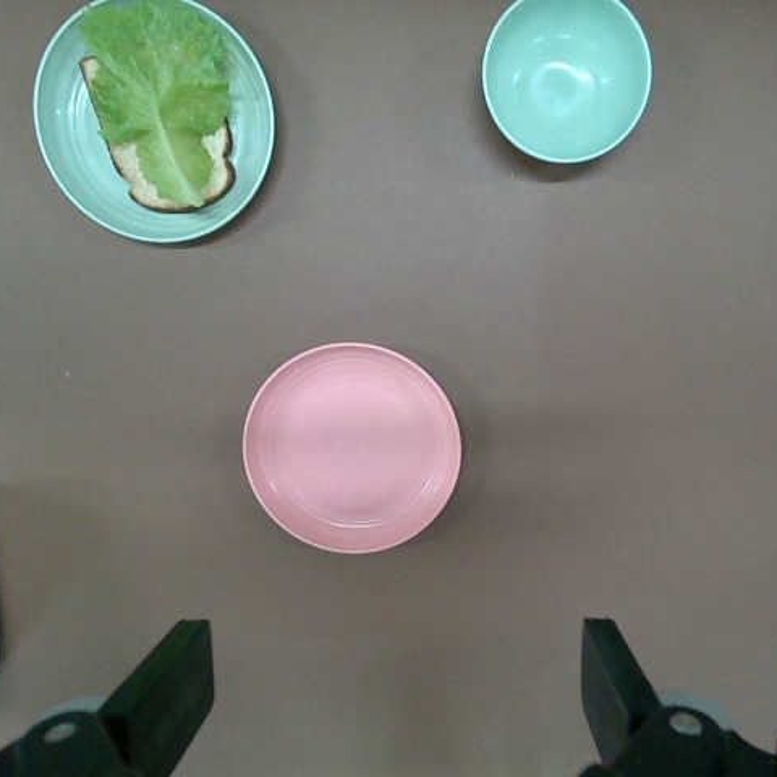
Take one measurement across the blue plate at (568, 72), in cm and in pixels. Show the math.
True size ~ 13.3 cm
Opposite edges: (483, 81), (649, 81)
Size in the image = 649 - 483 = 166 px
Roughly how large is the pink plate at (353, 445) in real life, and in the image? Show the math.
True size ~ 19.7 cm
Opposite edges: (243, 448), (460, 448)
Size in the image = 460 - 243 = 217 px
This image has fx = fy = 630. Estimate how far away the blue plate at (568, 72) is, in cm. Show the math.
Distance from the camera = focal length * true size / size in the image = 630 * 13.3 / 166 = 50.5 cm
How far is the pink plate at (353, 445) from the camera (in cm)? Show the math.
Distance from the camera = focal length * true size / size in the image = 630 * 19.7 / 217 = 57.2 cm
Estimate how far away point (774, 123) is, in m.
0.550
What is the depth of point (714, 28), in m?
0.537
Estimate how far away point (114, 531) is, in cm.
60.5
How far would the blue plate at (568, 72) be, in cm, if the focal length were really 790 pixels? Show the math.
Distance from the camera = focal length * true size / size in the image = 790 * 13.3 / 166 = 63.3 cm
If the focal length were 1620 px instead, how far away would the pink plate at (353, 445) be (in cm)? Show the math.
Distance from the camera = focal length * true size / size in the image = 1620 * 19.7 / 217 = 147.1 cm
